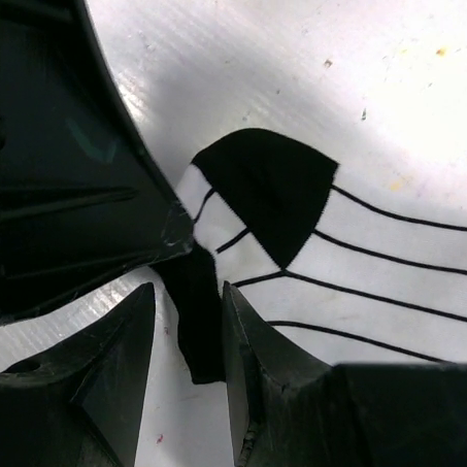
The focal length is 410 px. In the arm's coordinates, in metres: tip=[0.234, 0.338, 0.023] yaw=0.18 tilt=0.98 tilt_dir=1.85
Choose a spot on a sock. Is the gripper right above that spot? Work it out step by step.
Sock: at (368, 275)
Going straight down, the gripper lands at: (192, 294)
Gap right in the image ≈ 0.069 m
Gap up in the image ≈ 0.008 m
Image right, in the arm's axes = (cos(yaw), sin(yaw)) = (cos(0.18), sin(0.18)) = (0.984, 0.179)
Image up, in the arm's axes = (-sin(yaw), cos(yaw)) = (-0.179, 0.984)
Move = gap right × image right + gap up × image up = 0.069 × (0.984, 0.179) + 0.008 × (-0.179, 0.984) = (0.066, 0.020) m
Goal = tip + move = (0.234, 0.338) + (0.066, 0.020) = (0.300, 0.358) m
Length of the move = √(0.066² + 0.020²) = 0.069 m
Lined up (within 0.02 m)? 0.069 ≥ 0.02, so no
